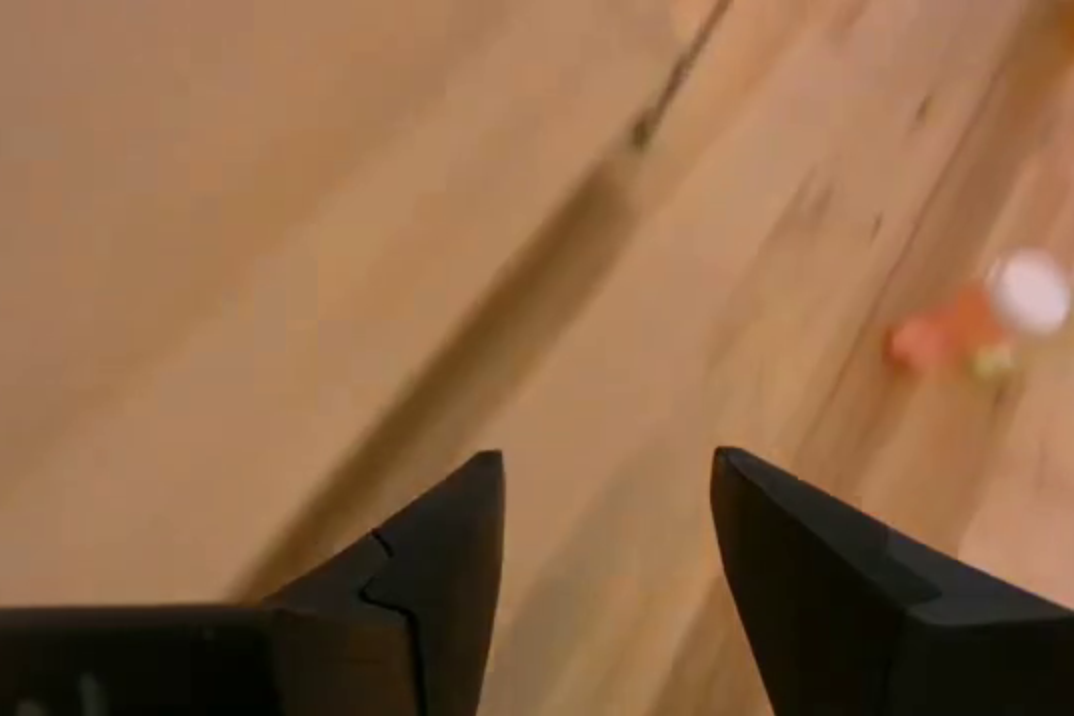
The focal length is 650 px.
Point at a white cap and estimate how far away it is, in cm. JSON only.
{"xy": [1029, 283], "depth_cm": 21.8}
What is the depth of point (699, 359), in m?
0.250
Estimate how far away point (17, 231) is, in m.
0.162
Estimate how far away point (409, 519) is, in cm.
7.8
